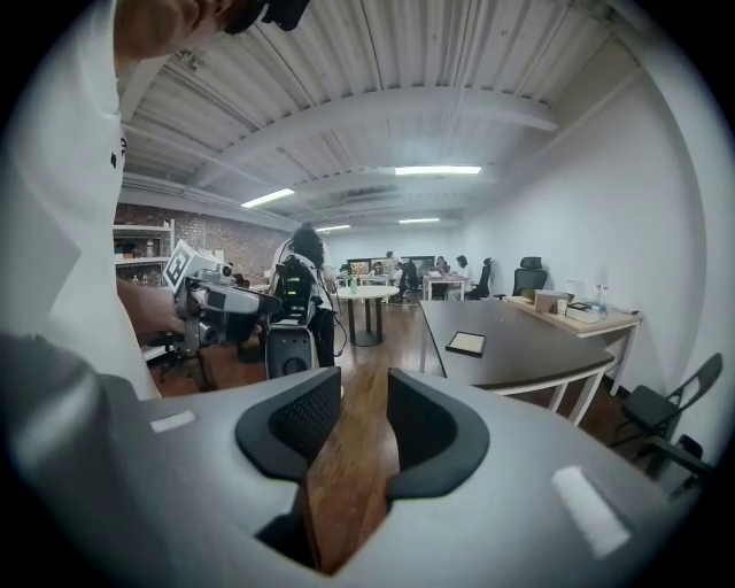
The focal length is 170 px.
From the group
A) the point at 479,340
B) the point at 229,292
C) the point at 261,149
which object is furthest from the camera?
the point at 261,149

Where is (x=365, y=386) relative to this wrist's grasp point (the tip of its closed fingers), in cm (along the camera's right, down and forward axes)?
(-1.5, 70.6, 115.5)

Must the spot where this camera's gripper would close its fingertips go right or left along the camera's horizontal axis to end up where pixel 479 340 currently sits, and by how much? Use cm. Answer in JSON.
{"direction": "right", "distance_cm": 45.2}

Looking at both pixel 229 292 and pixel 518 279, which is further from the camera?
pixel 518 279

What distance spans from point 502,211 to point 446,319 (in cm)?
264.0

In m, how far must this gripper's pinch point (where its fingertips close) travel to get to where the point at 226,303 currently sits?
0.200

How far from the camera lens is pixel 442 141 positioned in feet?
5.667

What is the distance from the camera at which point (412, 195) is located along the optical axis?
366.2 cm

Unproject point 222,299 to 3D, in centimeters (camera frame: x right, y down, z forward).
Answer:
(-19.4, 1.3, 19.1)

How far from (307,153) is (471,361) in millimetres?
2771

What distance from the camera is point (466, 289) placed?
2894 mm

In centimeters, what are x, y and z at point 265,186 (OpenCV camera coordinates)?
(-179.3, -180.3, 252.5)

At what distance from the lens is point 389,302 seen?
400.0cm

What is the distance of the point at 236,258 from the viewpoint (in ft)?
9.194

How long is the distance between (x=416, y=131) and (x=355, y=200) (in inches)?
79.47

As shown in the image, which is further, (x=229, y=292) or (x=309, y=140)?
(x=309, y=140)

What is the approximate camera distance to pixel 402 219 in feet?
13.743

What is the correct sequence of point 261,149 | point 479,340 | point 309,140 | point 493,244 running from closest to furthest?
point 479,340 → point 261,149 → point 309,140 → point 493,244

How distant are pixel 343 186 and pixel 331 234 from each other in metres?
1.937

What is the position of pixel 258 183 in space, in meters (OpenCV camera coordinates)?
(-1.821, -1.773, 2.349)

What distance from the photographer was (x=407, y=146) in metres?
1.886

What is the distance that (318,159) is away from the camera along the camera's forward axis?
2.086m

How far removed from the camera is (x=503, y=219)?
7.487 feet

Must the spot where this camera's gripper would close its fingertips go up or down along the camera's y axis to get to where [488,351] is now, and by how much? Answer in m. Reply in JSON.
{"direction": "down", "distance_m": 0.171}

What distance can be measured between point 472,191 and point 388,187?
1829 mm

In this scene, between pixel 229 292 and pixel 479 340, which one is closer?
pixel 229 292

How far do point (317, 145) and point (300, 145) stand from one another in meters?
0.218
